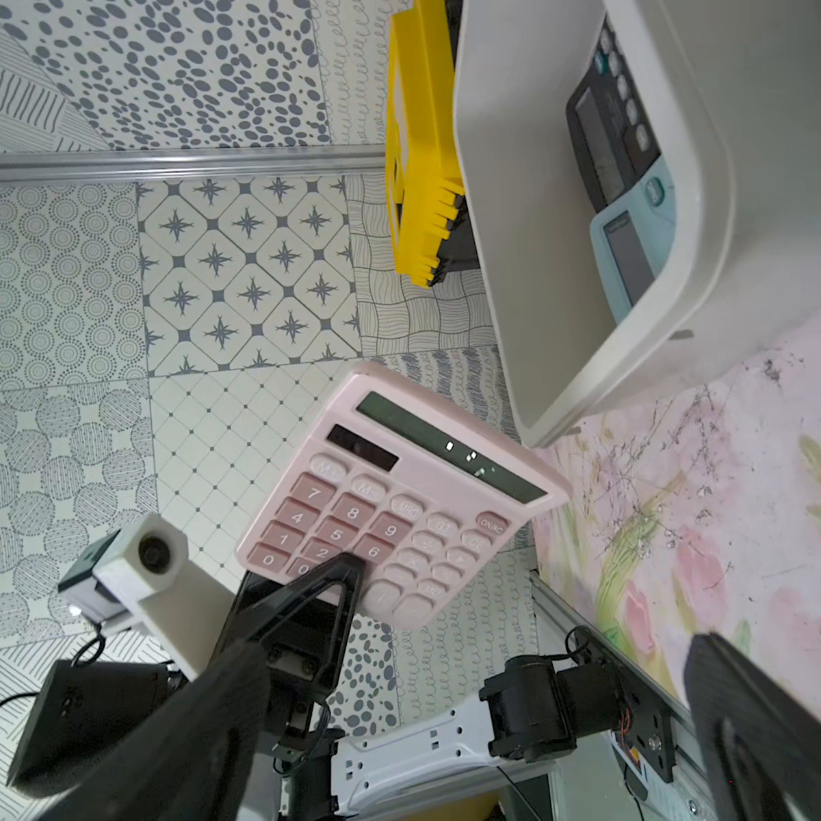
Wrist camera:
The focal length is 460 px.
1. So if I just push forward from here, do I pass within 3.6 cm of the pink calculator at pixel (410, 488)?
no
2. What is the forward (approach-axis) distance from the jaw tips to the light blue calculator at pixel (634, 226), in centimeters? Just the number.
25.4
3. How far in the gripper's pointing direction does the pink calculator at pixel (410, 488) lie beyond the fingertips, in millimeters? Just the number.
118
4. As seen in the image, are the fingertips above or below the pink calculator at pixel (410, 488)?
below
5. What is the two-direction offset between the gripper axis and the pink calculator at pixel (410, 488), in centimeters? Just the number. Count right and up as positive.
-3.0, -4.6
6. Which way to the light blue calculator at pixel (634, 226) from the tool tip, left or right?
right
